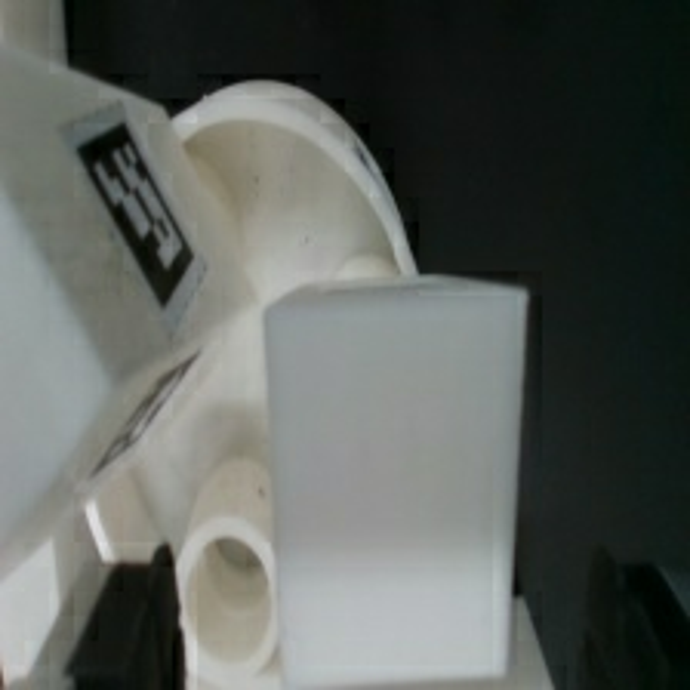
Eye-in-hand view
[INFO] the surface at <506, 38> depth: 14.7 cm
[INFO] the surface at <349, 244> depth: 14.8 cm
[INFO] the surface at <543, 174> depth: 15.5 cm
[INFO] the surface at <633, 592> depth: 7.4 cm
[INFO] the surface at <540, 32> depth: 14.7 cm
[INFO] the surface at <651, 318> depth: 16.4 cm
